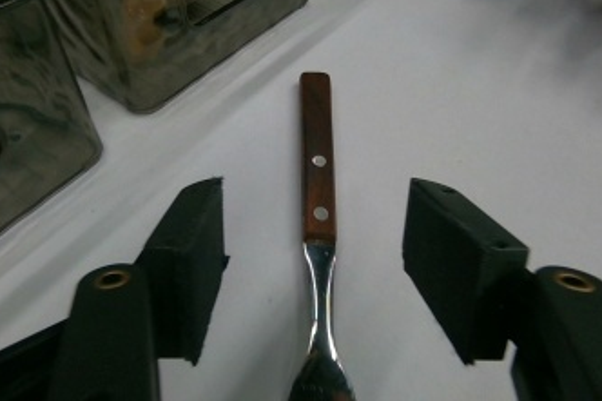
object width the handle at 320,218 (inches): 0.5
